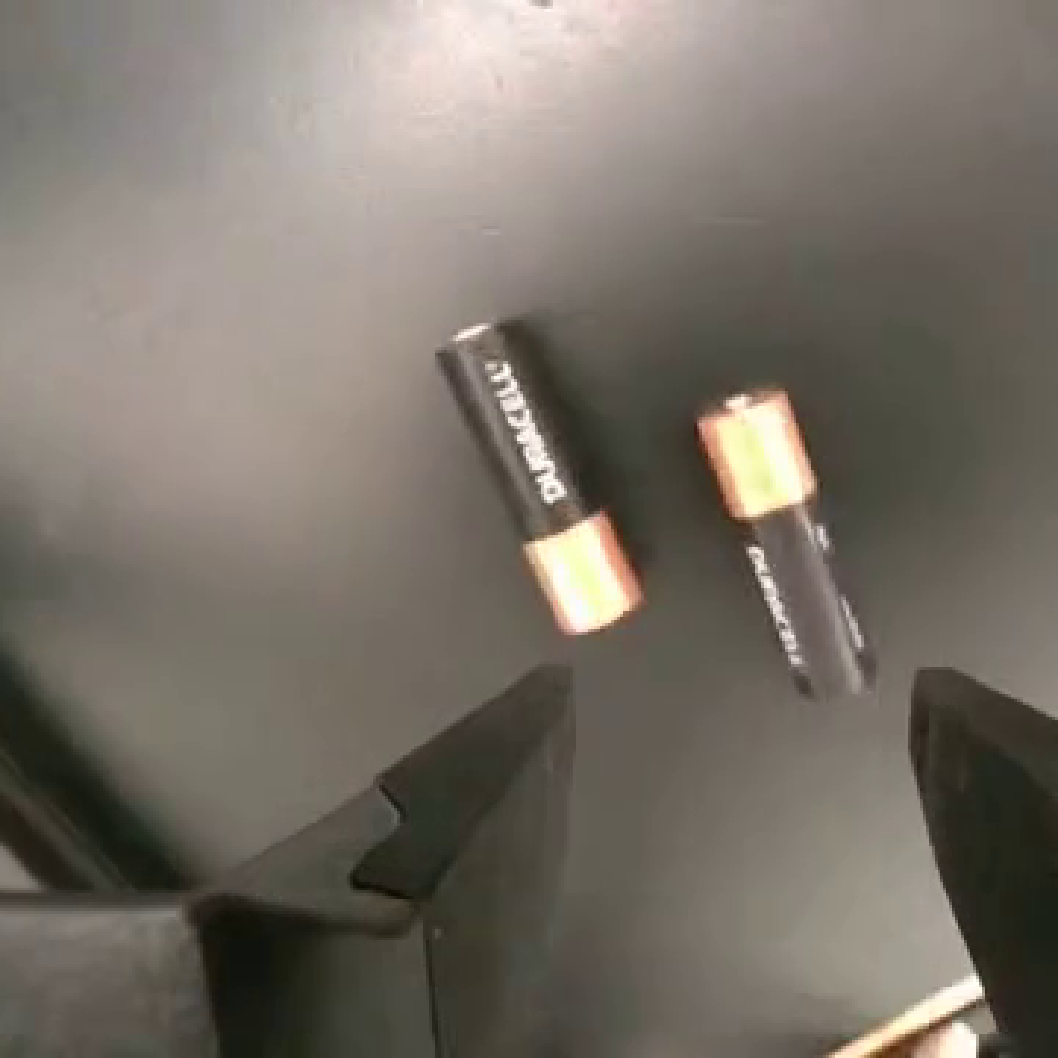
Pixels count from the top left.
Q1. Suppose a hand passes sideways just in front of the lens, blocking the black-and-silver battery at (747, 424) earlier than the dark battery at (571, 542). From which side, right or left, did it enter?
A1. right

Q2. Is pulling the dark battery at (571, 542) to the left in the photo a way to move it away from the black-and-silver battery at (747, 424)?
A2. yes

